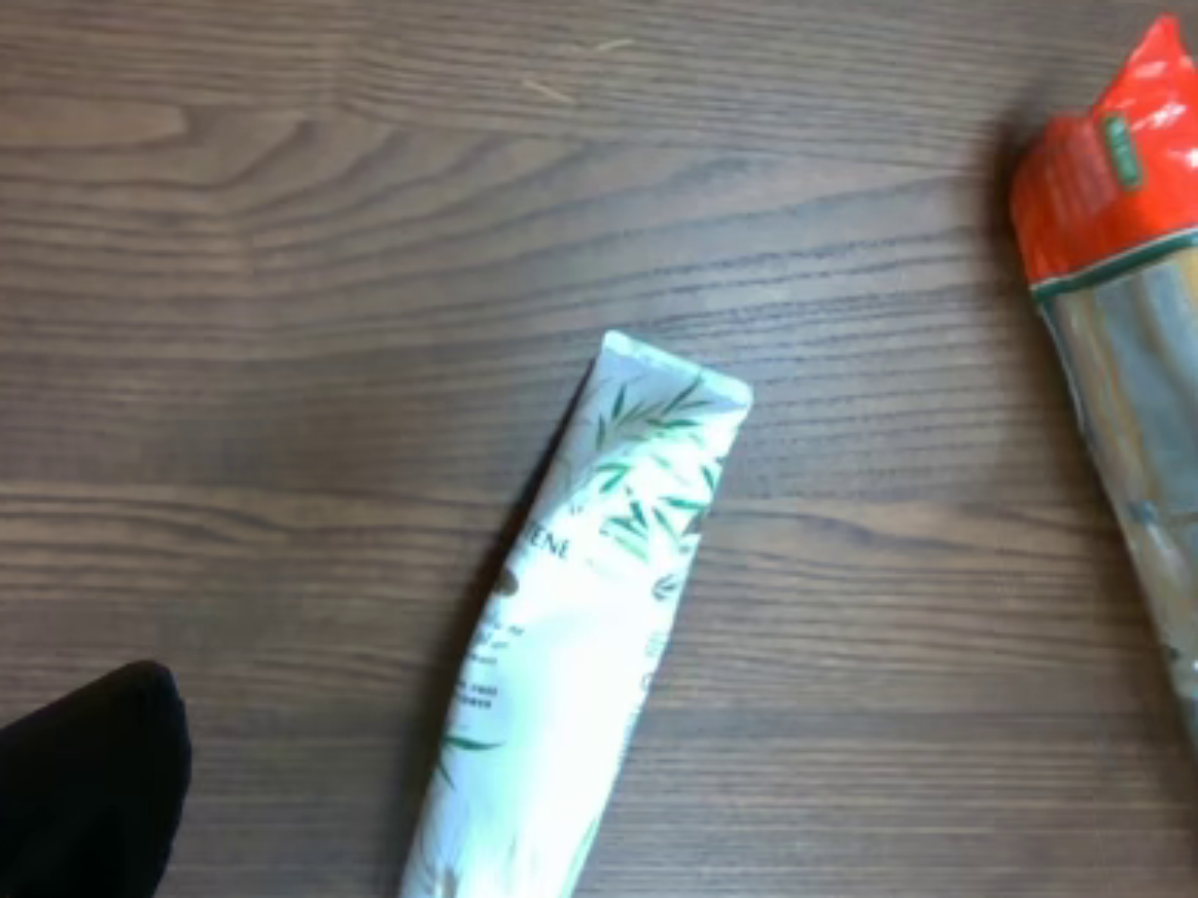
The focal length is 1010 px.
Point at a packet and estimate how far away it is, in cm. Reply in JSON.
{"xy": [569, 640], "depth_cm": 29.2}
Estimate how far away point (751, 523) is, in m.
0.345
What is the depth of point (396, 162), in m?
0.333
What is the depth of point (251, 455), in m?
0.321
